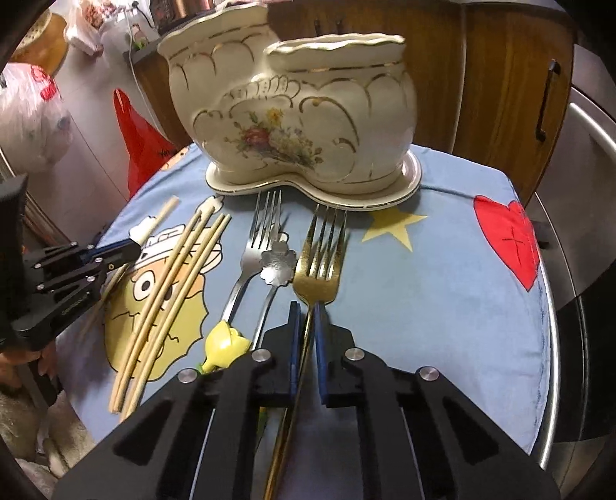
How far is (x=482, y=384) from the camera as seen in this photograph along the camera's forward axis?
0.278 ft

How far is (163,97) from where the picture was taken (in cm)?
69.5

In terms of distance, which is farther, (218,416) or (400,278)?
(400,278)

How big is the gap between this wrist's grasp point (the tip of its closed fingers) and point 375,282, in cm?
4.5

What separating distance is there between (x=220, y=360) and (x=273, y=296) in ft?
0.166

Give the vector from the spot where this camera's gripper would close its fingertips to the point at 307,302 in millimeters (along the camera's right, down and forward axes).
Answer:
(0, -7, 6)

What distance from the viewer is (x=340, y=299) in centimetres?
13.3

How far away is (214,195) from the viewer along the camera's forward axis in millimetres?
215

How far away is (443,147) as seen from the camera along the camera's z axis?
0.689 metres

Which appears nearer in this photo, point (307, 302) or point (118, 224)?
point (307, 302)

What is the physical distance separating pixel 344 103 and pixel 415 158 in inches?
3.92

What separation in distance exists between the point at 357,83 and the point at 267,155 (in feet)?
0.272

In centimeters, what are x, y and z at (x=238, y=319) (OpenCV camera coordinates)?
(-4.0, 4.1, 13.6)

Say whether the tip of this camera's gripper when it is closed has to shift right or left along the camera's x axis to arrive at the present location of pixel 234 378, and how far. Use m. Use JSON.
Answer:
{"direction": "left", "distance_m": 0.024}

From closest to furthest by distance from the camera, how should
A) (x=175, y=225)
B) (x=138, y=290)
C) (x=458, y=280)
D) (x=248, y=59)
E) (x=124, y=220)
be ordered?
(x=248, y=59)
(x=458, y=280)
(x=138, y=290)
(x=175, y=225)
(x=124, y=220)

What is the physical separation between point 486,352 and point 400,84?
152 mm

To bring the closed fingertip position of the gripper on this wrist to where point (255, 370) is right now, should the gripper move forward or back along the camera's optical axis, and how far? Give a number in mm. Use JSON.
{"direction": "back", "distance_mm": 56}

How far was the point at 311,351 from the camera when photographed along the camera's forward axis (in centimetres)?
11.8

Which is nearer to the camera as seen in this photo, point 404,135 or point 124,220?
point 404,135

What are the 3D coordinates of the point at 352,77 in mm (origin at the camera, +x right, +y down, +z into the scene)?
(22, -81, 86)

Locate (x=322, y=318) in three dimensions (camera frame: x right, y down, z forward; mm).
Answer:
(8, 31, 109)

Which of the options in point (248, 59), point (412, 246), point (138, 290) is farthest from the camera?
point (138, 290)

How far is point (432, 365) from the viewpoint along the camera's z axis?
0.100 meters

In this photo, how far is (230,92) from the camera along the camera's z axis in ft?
0.365

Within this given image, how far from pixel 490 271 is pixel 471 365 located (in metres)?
0.064

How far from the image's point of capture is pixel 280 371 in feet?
0.251

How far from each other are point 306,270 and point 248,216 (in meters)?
0.077
